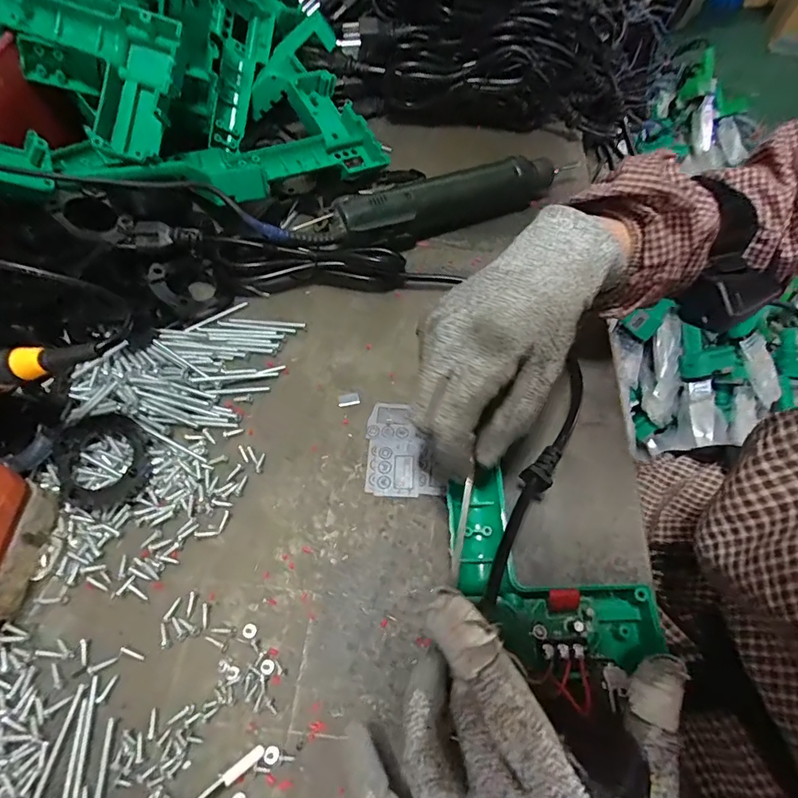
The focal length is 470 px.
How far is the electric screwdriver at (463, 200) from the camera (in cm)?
41.9
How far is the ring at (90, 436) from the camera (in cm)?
29.7
